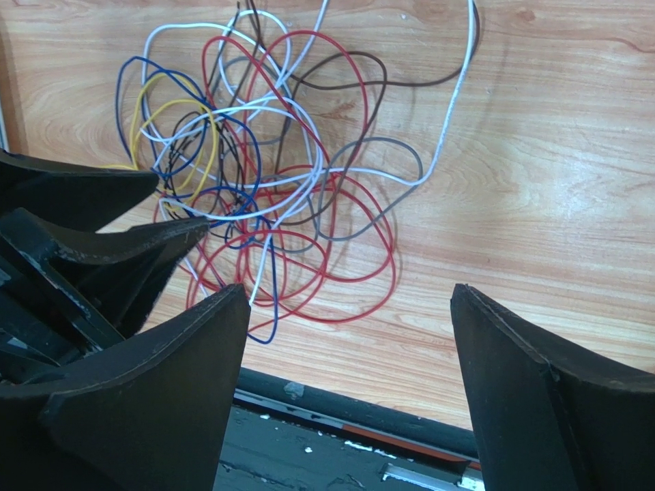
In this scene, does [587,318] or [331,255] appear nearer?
[587,318]

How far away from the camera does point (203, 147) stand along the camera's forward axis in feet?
1.010

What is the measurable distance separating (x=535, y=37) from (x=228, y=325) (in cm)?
21.1

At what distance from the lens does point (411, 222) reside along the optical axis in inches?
10.72

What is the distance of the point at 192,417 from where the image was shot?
0.099 meters

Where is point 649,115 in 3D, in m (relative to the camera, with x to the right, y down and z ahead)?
(0.163, -0.066, 0.213)

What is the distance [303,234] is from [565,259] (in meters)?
0.164

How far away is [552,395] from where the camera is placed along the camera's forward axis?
71mm

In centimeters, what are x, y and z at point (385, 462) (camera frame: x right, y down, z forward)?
(4.4, 16.5, 33.2)

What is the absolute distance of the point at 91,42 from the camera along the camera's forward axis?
31.5 cm

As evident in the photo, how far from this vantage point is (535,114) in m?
0.231

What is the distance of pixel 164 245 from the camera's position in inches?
8.98

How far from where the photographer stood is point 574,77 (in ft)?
0.720

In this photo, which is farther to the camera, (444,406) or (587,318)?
(444,406)

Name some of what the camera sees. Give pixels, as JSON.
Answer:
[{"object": "cables", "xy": [268, 194]}]

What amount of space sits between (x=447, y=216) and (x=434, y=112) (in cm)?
6.2

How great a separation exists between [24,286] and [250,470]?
27.9cm

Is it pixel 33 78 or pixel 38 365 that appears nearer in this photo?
pixel 38 365
